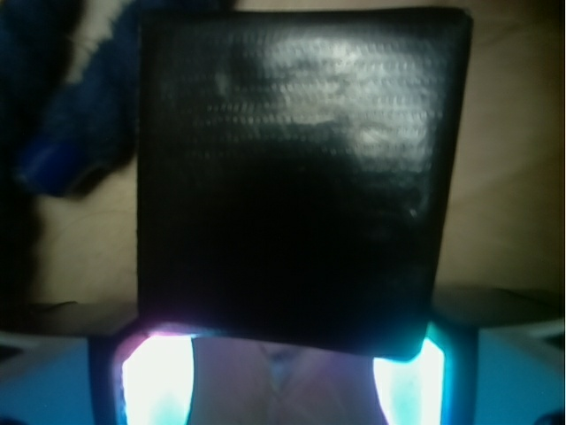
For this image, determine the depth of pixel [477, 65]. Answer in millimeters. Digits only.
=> 69
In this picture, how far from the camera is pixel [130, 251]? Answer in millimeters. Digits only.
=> 80
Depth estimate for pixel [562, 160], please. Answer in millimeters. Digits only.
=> 71
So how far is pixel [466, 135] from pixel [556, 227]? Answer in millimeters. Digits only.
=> 39
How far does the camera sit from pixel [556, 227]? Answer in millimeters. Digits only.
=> 74
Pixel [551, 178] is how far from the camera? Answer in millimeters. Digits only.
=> 72
